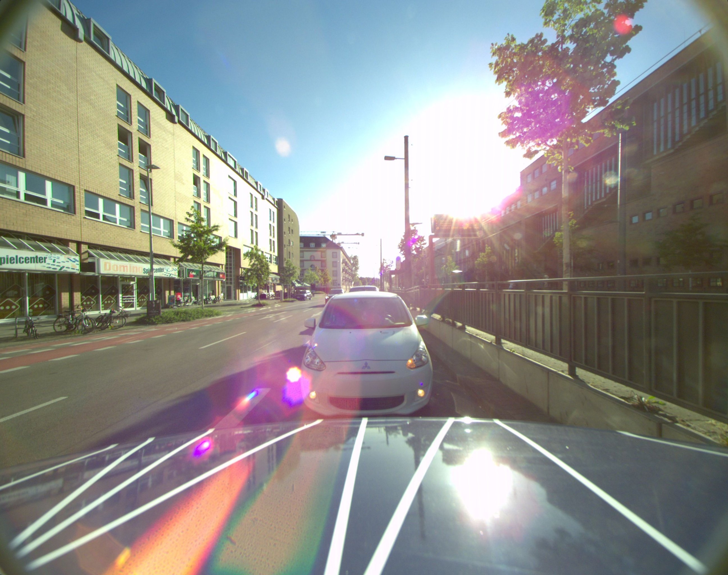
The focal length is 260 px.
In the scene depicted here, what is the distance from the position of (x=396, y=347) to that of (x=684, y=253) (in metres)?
28.7

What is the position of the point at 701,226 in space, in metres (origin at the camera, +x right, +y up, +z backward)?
(24.04, 4.57, -18.31)

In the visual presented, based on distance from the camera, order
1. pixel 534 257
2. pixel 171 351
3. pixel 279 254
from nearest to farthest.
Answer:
pixel 171 351
pixel 534 257
pixel 279 254

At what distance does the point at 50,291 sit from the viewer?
14.8 metres

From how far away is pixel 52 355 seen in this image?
754 cm

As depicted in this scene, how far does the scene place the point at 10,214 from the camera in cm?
1254

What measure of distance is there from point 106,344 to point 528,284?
50333 mm

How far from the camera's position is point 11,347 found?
886cm

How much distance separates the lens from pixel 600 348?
2.16 meters

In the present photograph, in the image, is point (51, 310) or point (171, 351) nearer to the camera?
point (171, 351)

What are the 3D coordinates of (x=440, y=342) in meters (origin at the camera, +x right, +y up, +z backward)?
(1.89, -1.31, -6.41)

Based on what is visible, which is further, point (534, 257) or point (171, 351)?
point (534, 257)

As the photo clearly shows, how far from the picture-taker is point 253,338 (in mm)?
9160

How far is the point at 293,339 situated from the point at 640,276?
1336 inches

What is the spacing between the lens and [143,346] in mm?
8503

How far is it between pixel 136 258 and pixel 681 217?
146 feet

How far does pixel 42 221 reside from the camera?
45.2ft

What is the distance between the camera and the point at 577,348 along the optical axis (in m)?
2.42

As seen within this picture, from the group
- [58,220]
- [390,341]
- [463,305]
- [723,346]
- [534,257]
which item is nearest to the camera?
[723,346]

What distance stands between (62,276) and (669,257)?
40573mm

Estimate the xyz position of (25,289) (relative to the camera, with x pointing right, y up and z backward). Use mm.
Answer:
(-18372, 35, -13796)

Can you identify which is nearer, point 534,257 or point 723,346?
point 723,346

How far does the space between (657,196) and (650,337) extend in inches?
1354
